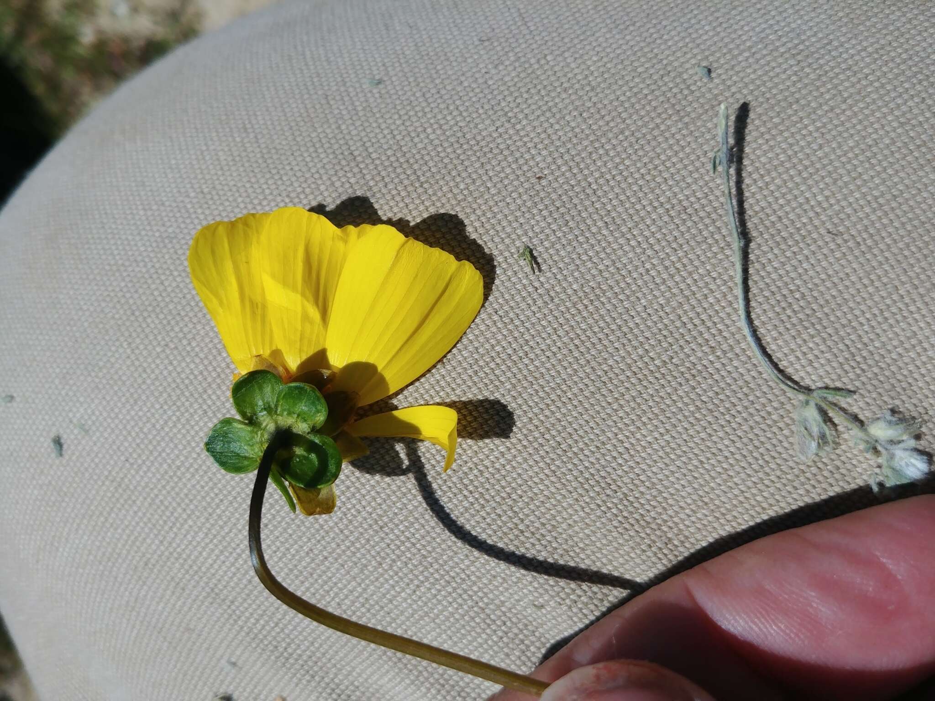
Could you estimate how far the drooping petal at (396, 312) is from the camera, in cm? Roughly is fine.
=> About 9 cm.
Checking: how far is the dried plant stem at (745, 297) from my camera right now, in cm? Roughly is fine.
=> About 10 cm.
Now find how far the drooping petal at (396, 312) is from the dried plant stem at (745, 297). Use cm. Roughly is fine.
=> About 4 cm.
